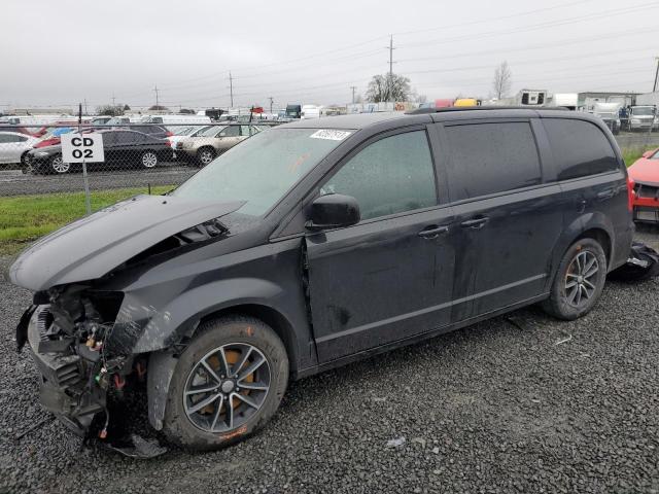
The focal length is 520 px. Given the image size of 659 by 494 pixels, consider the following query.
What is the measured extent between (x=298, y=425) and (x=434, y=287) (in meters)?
1.26

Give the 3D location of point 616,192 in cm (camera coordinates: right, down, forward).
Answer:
(251, -47, 452)

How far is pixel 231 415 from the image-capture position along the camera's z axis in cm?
286

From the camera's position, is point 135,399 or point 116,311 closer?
point 116,311

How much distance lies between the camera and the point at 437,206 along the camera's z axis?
347 centimetres

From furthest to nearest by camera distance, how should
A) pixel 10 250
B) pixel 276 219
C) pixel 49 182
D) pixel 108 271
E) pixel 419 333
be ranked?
pixel 49 182 > pixel 10 250 > pixel 419 333 > pixel 276 219 > pixel 108 271

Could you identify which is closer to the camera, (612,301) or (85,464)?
(85,464)

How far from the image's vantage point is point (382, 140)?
11.1 feet

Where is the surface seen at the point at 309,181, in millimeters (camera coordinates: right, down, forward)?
(-120, -390, 3082)

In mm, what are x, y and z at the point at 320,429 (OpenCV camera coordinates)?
(-51, 1065, 3010)

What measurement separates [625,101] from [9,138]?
49.0 m

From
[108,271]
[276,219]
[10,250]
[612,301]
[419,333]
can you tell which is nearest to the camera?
[108,271]

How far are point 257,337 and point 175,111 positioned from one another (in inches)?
2459

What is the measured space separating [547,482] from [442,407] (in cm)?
78

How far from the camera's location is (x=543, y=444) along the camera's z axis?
112 inches

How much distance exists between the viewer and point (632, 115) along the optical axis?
31.3m

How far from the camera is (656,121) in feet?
90.2

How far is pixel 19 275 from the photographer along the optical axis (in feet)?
8.87

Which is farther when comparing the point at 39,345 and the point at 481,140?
the point at 481,140

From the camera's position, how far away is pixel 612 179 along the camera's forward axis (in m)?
4.51

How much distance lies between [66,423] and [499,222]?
3010mm

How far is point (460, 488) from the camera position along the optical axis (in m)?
2.51

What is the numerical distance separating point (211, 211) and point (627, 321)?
3713 millimetres
